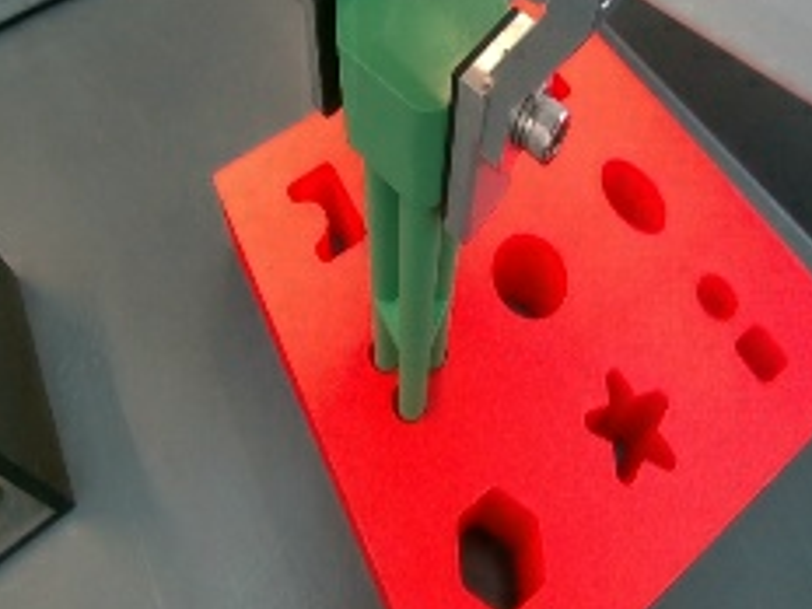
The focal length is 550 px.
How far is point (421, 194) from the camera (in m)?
0.134
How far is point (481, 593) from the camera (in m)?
0.245
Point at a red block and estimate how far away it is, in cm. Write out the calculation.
Pixel: (635, 355)
Endpoints: (322, 455), (792, 255)
Span in the image = √((792 − 322)² + (455 − 255)²) = 511 px
True span ≈ 23.4 cm
Depth = focal length × true span / span in the image = 550 × 23.4 / 511 = 25.2 cm
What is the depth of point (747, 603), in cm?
24.5
